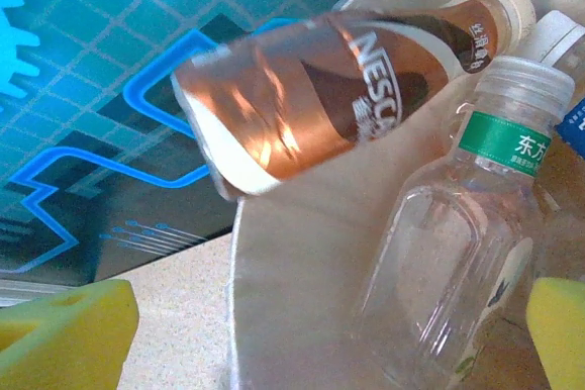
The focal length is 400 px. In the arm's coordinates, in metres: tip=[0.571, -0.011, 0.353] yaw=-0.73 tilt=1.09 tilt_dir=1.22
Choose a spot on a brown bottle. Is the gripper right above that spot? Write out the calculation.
Brown bottle: at (333, 96)
Where the gripper would land: (476, 331)
Error right in the picture ≈ -0.004 m
Error up in the picture ≈ 0.066 m
Picture right, in the arm's axes = (cos(yaw), sin(yaw)) = (cos(-0.73), sin(-0.73)) = (0.745, -0.667)
Picture up, in the arm's axes = (-sin(yaw), cos(yaw)) = (0.667, 0.745)
Move = error right × picture right + error up × picture up = -0.004 × (0.745, -0.667) + 0.066 × (0.667, 0.745) = (0.041, 0.052) m
Target = tip + move = (0.571, -0.011) + (0.041, 0.052) = (0.612, 0.041) m
Length of the move = √(0.041² + 0.052²) = 0.066 m
Lined up (within 0.02 m)? 0.066 ≥ 0.02, so no
